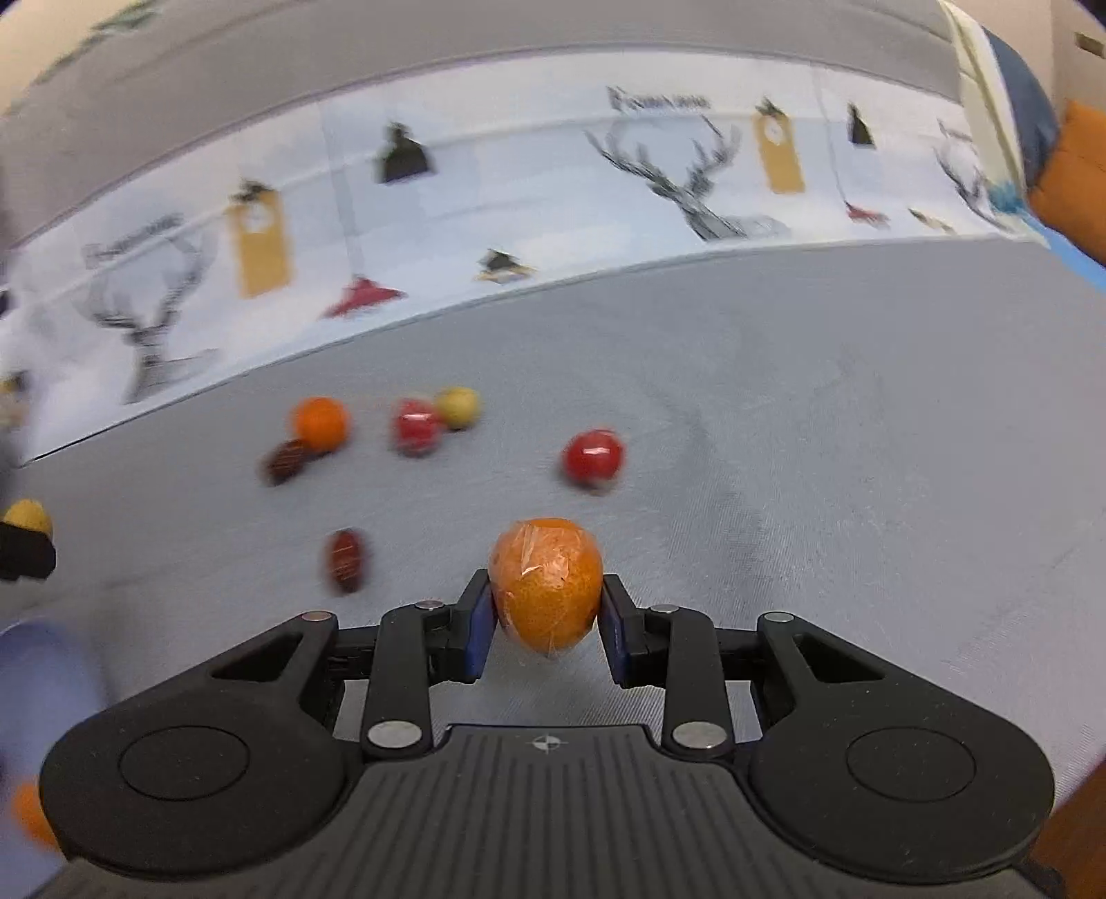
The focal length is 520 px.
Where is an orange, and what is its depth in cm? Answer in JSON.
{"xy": [547, 563], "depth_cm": 12.8}
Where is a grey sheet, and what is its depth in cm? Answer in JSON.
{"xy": [865, 441], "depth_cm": 25.7}
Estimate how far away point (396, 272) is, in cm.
47.2
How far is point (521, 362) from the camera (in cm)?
35.0
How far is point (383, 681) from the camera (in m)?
0.07
